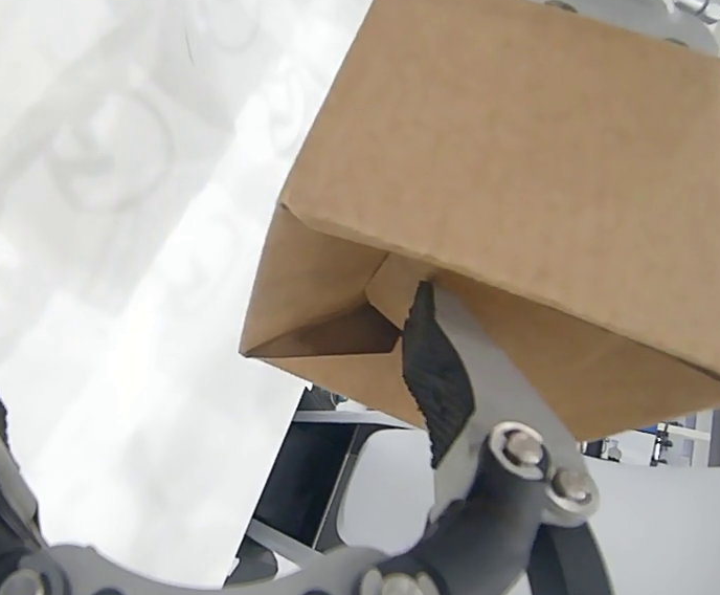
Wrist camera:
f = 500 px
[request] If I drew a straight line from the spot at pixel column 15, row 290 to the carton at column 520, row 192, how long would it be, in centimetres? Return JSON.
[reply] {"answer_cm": 21.3}
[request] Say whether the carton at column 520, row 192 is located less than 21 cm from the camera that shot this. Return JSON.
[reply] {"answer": true}
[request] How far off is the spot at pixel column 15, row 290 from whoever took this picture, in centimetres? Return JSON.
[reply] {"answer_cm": 20.2}
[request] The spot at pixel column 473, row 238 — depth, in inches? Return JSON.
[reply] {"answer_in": 3.7}
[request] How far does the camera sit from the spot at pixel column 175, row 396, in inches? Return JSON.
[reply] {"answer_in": 12.5}
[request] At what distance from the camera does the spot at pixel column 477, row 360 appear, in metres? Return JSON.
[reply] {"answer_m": 0.108}
